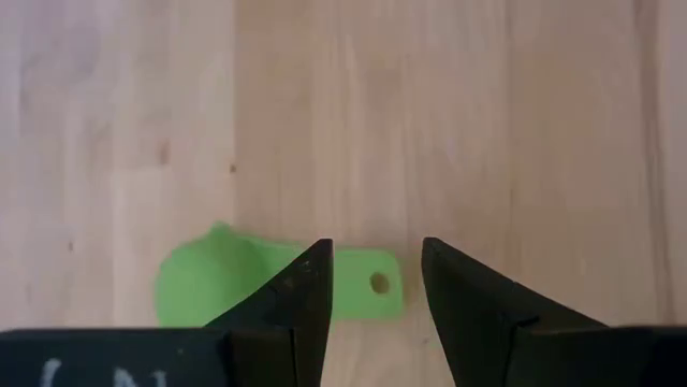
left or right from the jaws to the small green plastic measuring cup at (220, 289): left
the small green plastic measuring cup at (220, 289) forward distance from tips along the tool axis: 5.3 centimetres
